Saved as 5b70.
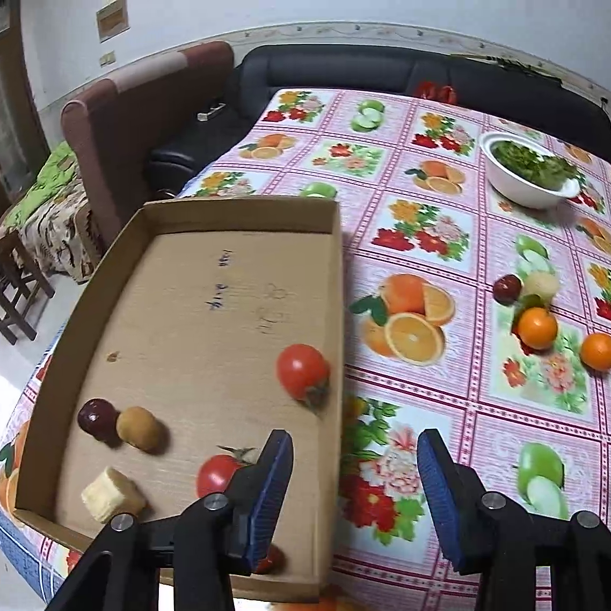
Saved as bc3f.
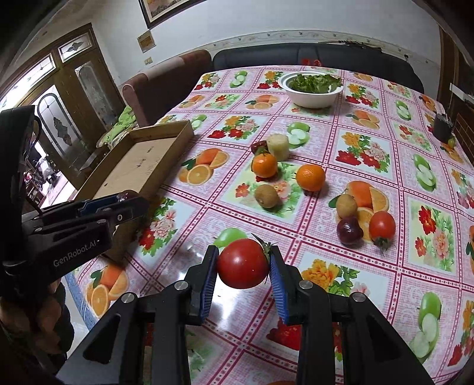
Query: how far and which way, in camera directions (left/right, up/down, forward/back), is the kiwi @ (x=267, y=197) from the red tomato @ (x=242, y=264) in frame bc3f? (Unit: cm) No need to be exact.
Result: right 3 centimetres; up 4 centimetres; forward 10 centimetres
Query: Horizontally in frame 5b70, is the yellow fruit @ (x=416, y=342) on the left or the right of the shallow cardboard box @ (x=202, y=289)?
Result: right
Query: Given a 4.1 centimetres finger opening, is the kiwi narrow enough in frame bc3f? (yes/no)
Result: yes
